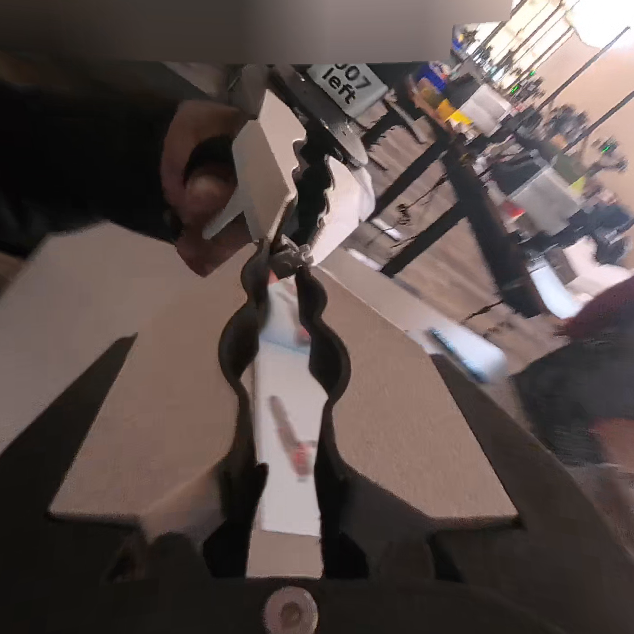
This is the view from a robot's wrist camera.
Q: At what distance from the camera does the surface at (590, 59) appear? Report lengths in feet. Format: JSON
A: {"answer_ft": 15}
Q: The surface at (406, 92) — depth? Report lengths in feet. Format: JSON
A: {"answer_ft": 8}
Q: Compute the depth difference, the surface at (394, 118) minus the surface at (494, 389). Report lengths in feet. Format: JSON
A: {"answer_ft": 6}
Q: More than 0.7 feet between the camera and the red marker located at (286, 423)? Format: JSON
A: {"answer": true}
